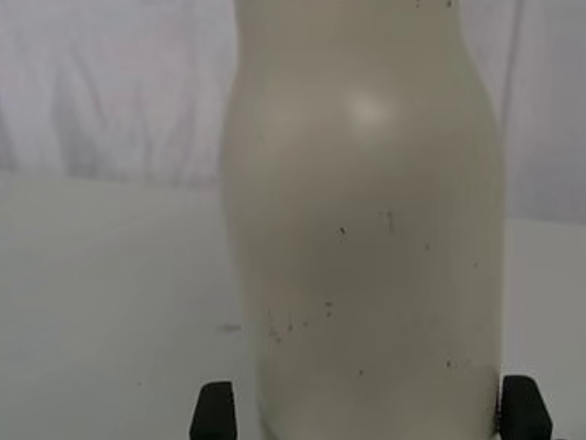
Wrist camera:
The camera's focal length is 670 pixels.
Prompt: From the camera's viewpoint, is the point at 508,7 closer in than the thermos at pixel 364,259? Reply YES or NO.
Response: NO

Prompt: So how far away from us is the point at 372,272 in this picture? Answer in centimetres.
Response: about 13 cm

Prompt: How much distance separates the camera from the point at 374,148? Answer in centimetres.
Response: about 12 cm

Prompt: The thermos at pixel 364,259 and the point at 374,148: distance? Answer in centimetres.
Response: about 2 cm

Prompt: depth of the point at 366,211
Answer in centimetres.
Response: about 12 cm

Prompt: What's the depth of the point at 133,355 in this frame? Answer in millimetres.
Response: about 378 mm

